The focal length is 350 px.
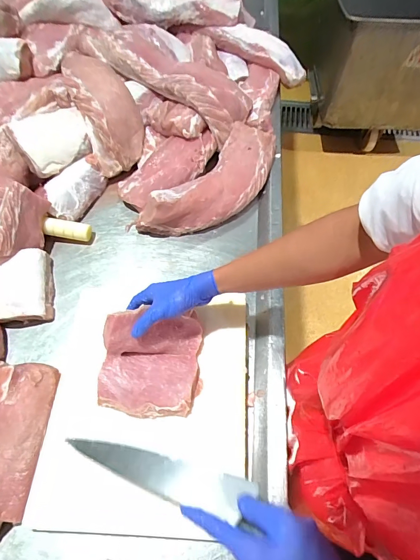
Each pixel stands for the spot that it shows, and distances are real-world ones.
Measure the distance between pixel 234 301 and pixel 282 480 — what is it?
0.28 meters

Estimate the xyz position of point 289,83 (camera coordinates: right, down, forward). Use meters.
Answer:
(0.213, -0.523, 0.943)

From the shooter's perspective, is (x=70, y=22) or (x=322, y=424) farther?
(x=70, y=22)

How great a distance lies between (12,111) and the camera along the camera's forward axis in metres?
0.80

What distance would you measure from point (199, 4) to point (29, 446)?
3.616 feet

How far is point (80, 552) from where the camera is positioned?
1.612 ft

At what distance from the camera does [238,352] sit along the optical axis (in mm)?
594

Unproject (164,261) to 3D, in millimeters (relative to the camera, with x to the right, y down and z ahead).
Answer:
(-91, -38, 714)

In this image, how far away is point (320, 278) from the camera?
0.47 metres

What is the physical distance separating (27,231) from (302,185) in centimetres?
141.7

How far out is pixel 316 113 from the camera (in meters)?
1.95

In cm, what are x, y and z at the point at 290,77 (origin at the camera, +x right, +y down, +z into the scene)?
(21.2, -53.3, 93.0)

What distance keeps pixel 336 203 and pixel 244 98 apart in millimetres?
1091

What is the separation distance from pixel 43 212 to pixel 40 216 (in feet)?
0.04

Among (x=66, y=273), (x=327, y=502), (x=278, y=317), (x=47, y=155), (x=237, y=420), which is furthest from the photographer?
(x=47, y=155)

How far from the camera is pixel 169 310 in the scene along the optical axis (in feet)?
1.76

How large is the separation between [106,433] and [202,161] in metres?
0.59

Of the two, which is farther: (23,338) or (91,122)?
(91,122)

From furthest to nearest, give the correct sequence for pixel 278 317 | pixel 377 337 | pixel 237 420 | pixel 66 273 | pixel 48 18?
pixel 48 18 → pixel 66 273 → pixel 278 317 → pixel 237 420 → pixel 377 337

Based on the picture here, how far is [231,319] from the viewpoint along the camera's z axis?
0.64 m

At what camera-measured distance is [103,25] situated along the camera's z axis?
100.8 cm

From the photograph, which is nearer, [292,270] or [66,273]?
[292,270]

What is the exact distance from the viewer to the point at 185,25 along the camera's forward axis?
39.03 inches
